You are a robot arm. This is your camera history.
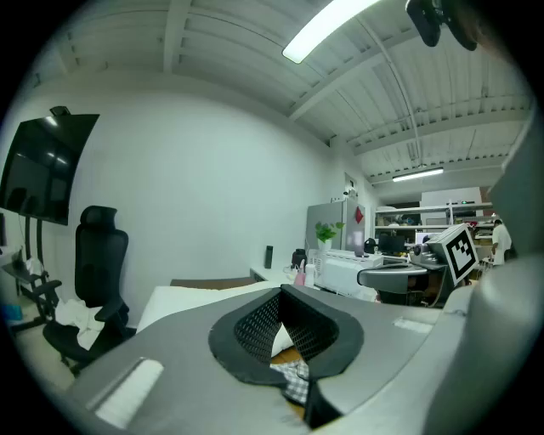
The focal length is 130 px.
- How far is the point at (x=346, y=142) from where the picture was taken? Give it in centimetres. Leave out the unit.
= 193.0
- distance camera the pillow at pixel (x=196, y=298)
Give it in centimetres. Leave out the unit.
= 38.1
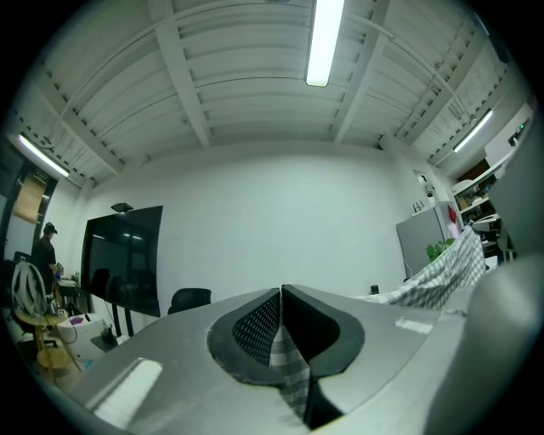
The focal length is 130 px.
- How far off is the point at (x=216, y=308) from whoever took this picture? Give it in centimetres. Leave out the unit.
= 6.5
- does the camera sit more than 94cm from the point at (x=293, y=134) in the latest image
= yes
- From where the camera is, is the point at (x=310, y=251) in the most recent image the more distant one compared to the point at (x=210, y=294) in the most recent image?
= yes
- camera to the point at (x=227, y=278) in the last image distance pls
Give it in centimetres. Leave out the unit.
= 91.0
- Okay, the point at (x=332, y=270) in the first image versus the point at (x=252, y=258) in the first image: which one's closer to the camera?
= point at (x=332, y=270) in the first image
